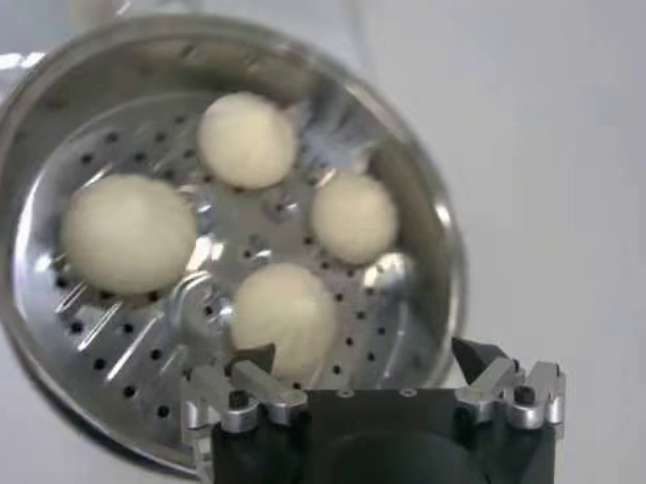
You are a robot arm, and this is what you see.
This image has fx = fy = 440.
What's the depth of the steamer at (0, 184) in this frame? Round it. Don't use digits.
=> Twenty-two centimetres
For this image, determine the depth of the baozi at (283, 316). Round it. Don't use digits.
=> Twenty-seven centimetres
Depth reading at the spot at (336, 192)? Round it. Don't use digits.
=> Thirty-four centimetres
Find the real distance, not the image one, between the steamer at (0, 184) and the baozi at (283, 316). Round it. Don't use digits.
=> Sixteen centimetres
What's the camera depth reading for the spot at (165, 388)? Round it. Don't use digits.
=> Twenty-seven centimetres
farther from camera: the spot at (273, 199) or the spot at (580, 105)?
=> The spot at (580, 105)
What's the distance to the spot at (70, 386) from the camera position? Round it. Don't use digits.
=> Twenty-four centimetres
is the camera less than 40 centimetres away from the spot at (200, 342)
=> Yes
